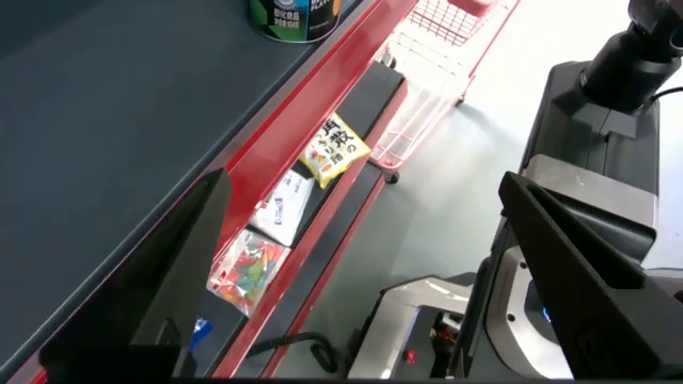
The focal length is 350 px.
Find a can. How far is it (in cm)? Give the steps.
Position in the image: (292, 20)
Endpoints: (252, 21), (337, 21)
Span in the image = 337 - 252 = 85 px
True span ~ 6.0 cm
Distance from the camera = focal length * true span / span in the image = 350 * 6.0 / 85 = 24.7 cm
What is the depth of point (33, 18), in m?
0.232
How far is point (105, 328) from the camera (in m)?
0.069
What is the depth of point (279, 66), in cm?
23.0
